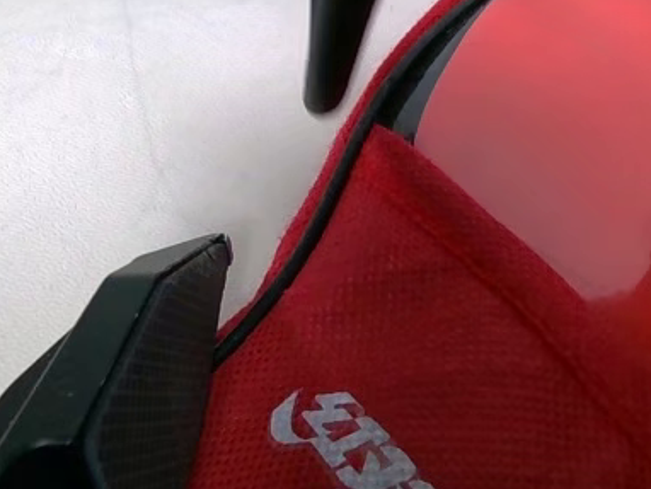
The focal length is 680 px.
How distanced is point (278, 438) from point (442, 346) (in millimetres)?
24

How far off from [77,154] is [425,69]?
7.0 centimetres

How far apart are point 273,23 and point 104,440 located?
0.11 meters

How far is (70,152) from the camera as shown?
13.3cm

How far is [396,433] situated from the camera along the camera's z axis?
0.282 feet

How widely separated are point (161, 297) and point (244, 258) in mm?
46

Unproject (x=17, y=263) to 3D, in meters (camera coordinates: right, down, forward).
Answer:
(-0.054, 0.003, 0.122)

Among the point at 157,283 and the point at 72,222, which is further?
the point at 72,222

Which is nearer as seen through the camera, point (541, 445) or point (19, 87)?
point (541, 445)

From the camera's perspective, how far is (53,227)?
0.13 m

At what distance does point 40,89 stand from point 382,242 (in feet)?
0.28

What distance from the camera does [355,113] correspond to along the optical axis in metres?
0.11

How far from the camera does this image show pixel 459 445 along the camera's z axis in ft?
0.28

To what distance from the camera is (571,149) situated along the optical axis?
0.340 ft

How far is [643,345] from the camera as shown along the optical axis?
8.9 centimetres

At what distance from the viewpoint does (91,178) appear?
0.13 meters

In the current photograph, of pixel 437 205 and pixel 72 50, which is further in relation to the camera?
pixel 72 50

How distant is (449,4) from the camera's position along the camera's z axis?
4.35 inches

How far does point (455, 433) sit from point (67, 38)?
11.7 centimetres

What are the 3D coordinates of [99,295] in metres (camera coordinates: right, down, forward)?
(-0.025, 0.006, 0.077)

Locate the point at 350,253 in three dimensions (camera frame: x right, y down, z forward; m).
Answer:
(0.004, 0.001, 0.099)
